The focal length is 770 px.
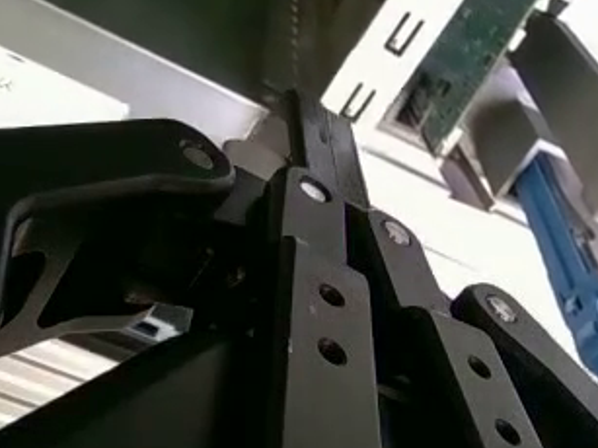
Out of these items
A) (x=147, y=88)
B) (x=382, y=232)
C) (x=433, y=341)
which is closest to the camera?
(x=433, y=341)

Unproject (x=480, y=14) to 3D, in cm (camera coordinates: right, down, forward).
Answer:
(7.3, -8.5, 30.9)

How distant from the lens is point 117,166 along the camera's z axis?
0.099 m

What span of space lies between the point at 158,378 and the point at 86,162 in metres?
0.032

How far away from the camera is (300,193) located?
11.8cm

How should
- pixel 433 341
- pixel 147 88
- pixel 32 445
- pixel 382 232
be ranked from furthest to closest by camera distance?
pixel 147 88
pixel 382 232
pixel 433 341
pixel 32 445

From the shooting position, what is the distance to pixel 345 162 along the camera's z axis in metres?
0.143

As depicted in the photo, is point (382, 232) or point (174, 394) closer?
point (174, 394)

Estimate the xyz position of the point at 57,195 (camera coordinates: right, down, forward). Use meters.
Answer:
(-0.028, -0.003, 0.089)

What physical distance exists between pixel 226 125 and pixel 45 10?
0.059 metres

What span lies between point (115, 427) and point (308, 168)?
73 mm

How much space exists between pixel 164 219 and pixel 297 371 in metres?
0.038

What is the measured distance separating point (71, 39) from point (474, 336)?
0.149 m

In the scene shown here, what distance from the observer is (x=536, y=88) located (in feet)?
1.120

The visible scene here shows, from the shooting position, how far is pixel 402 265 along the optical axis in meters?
0.116

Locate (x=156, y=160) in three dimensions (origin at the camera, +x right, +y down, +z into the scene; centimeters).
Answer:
(-1.9, -0.9, 10.5)

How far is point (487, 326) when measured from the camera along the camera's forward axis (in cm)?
11.4

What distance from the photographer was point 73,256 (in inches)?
3.89

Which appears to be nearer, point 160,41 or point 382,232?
point 382,232

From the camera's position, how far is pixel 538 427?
4.23 inches

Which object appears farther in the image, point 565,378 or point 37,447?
point 565,378

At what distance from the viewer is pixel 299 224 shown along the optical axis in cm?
10.8

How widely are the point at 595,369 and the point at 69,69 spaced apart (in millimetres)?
206
